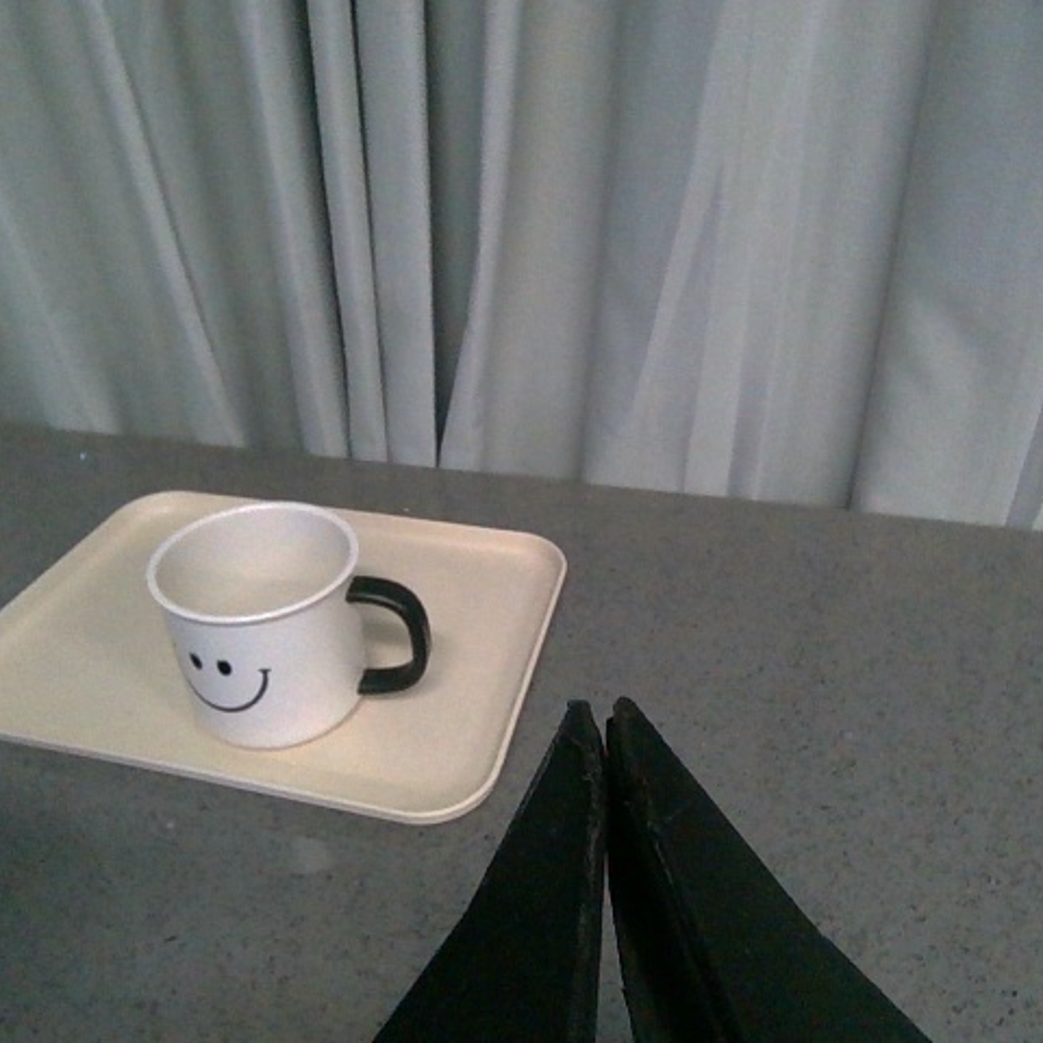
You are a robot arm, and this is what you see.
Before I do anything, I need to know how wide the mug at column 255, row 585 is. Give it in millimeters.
Roughly 98 millimeters

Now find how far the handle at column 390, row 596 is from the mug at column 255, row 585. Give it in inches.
Roughly 3.7 inches

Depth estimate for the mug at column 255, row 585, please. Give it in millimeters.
Roughly 443 millimeters

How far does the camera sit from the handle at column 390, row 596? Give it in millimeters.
Roughly 391 millimeters

